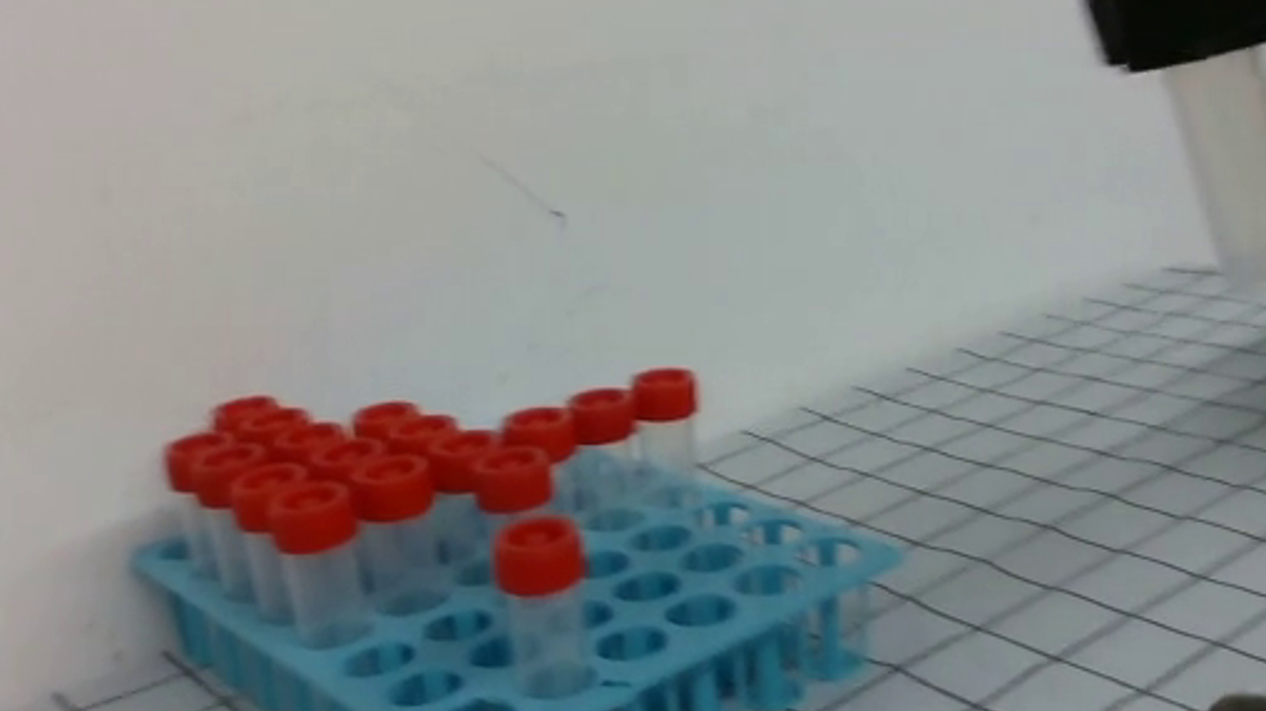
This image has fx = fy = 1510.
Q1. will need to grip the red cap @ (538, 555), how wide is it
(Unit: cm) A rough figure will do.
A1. 3cm

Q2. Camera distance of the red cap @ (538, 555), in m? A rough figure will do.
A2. 0.48m

